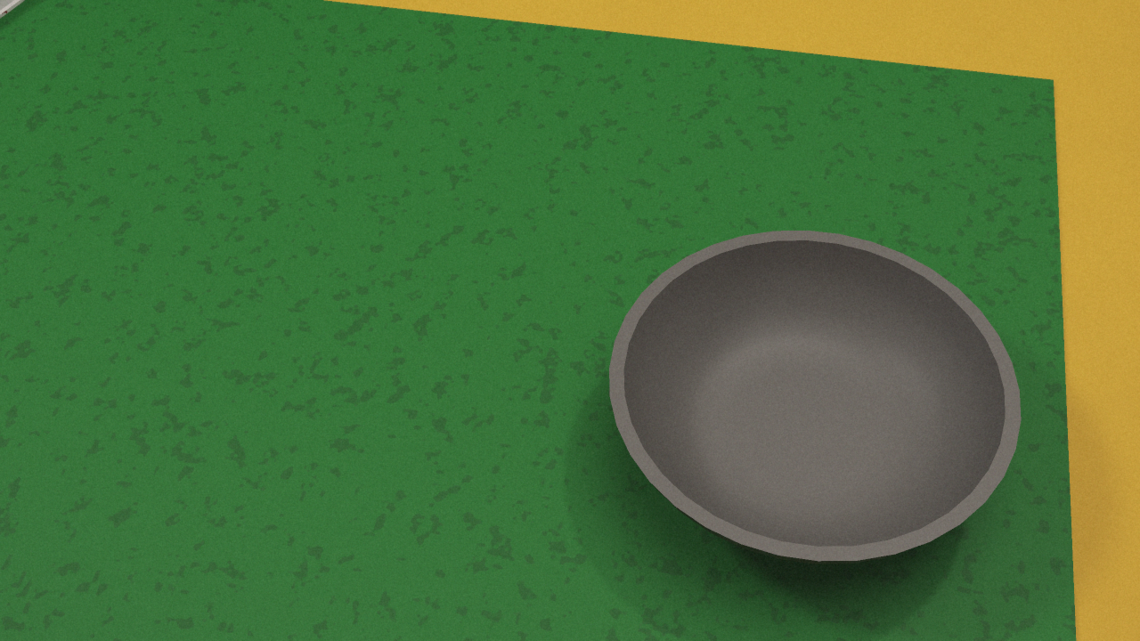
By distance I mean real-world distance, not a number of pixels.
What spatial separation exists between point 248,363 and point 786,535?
0.417 feet

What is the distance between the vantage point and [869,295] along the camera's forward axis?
0.283 metres

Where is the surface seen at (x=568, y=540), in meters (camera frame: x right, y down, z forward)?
(0.000, 0.045, 0.262)

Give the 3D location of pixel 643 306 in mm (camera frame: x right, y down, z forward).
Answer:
(16, -3, 272)

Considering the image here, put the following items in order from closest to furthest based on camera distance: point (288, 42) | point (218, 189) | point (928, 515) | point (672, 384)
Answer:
point (928, 515), point (672, 384), point (218, 189), point (288, 42)

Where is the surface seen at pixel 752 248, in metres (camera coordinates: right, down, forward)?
(0.040, -0.016, 0.282)

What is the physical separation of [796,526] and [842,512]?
0.011 meters

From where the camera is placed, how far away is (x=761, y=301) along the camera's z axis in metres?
0.287

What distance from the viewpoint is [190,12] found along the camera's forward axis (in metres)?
0.374

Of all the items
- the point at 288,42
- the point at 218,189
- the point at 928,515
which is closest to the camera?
the point at 928,515

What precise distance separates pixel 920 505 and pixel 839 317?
5.0 cm

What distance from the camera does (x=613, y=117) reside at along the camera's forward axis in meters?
0.341

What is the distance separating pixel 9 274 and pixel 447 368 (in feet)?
0.370

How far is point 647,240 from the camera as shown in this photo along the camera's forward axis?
1.027 feet

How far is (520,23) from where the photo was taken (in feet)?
1.203

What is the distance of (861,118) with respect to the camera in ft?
1.109

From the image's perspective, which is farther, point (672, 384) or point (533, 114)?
point (533, 114)

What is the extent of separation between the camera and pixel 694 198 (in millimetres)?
321

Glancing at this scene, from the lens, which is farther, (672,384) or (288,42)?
(288,42)

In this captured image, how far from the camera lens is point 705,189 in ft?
1.061

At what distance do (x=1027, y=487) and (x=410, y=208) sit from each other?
15.9cm

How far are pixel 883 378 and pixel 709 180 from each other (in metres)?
0.074

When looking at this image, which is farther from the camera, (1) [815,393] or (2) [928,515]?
(1) [815,393]
